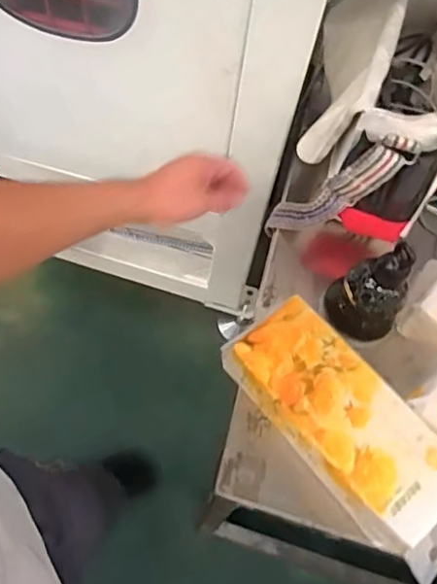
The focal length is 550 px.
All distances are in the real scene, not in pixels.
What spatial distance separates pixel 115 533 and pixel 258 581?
0.469m

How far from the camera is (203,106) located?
0.955m

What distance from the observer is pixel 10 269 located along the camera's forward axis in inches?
20.63

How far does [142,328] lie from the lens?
5.953ft

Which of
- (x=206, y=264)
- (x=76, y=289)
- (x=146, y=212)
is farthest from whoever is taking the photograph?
(x=76, y=289)

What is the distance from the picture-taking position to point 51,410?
1.849 metres

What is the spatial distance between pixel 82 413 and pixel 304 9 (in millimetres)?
1502

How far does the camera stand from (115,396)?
6.184 feet

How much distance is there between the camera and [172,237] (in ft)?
5.146

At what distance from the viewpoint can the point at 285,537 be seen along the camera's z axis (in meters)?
1.413

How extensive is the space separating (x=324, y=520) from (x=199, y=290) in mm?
921

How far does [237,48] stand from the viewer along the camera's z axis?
2.740ft

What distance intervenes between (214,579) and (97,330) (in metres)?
0.844

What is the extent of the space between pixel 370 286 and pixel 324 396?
158 millimetres

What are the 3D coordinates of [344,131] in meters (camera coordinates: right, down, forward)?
(0.181, -0.236, 0.794)

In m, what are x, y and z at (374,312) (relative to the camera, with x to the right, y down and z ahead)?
(0.209, 0.022, 0.778)

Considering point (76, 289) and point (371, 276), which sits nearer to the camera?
point (371, 276)

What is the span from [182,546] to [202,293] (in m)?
0.834

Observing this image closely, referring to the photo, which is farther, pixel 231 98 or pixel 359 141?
pixel 231 98

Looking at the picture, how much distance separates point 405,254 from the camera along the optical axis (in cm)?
70.8

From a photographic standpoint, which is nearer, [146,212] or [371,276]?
[146,212]

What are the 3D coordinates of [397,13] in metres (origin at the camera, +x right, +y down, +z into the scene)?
(0.271, -0.426, 0.814)

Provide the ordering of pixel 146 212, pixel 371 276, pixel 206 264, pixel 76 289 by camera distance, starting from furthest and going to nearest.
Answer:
pixel 76 289, pixel 206 264, pixel 371 276, pixel 146 212
